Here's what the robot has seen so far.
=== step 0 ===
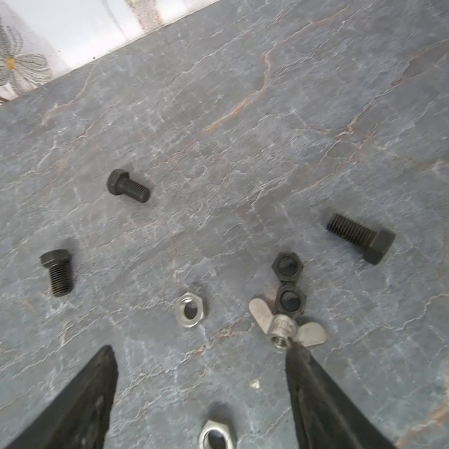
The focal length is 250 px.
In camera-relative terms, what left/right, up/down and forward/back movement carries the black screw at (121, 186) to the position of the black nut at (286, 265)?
144 mm to the right, 64 mm down and 57 mm back.
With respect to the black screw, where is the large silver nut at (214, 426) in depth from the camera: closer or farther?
Closer.
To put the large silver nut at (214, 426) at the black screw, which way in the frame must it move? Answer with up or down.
Up.
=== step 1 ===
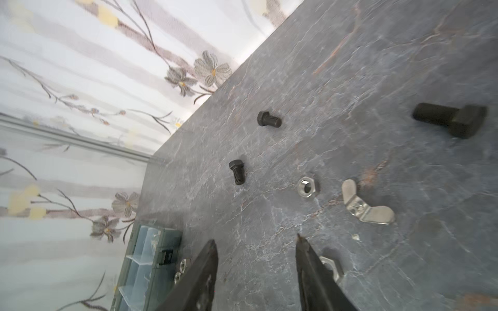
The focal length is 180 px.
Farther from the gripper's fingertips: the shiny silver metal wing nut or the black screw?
The black screw.
